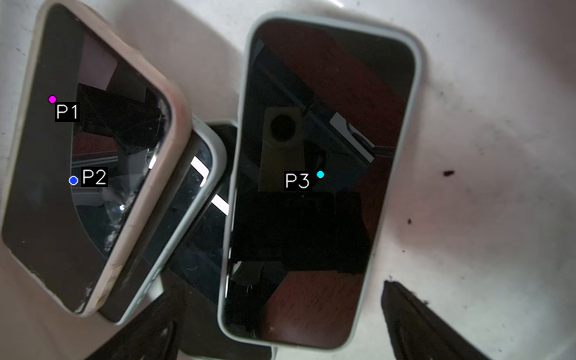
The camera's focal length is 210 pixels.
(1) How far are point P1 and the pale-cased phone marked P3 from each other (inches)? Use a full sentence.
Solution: The estimated distance from the pale-cased phone marked P3 to point P1 is 5.2 inches.
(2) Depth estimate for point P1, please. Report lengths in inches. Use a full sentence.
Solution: Along the camera's viewing axis, point P1 is 3.8 inches out.
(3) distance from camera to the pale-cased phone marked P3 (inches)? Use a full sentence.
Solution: Relative to the camera, the pale-cased phone marked P3 sits at a depth of 4.0 inches.
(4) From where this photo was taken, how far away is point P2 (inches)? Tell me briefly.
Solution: Point P2 sits 4.1 inches from the camera.
